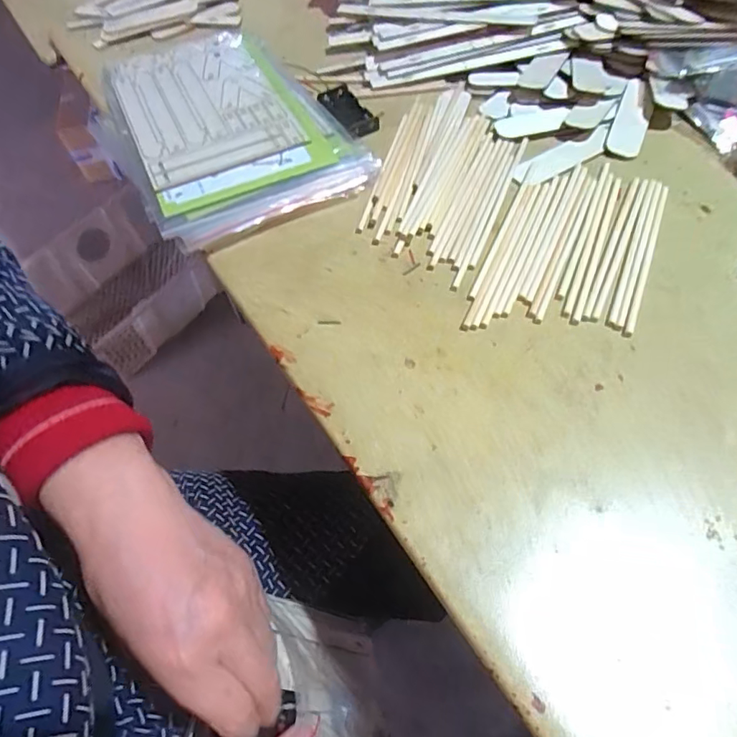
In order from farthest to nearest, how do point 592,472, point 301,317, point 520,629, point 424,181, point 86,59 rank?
1. point 86,59
2. point 424,181
3. point 301,317
4. point 592,472
5. point 520,629

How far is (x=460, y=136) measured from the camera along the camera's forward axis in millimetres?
444

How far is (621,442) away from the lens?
0.960ft

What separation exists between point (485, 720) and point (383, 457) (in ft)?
2.283

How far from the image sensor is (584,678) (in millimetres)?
234

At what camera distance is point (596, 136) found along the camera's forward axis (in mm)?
432

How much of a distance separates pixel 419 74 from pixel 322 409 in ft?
1.189

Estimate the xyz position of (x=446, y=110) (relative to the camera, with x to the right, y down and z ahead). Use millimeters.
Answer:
(68, -227, 457)

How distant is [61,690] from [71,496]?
0.109m

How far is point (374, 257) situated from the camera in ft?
1.257

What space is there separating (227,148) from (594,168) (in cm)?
29.6

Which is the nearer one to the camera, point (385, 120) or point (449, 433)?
point (449, 433)

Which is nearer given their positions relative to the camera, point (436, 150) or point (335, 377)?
point (335, 377)

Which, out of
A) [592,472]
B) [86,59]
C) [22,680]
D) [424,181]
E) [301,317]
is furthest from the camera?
[86,59]

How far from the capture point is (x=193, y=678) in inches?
9.65

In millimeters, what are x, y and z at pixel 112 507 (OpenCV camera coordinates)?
(-135, 73, 275)

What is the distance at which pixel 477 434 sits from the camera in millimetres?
302

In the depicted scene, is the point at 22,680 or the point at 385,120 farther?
the point at 385,120

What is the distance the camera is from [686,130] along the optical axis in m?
0.437

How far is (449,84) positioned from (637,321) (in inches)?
11.99

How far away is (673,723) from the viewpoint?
0.736 feet

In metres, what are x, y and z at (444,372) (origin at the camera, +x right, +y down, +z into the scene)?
(0.048, 0.002, 0.327)

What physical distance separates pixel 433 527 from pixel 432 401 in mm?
76
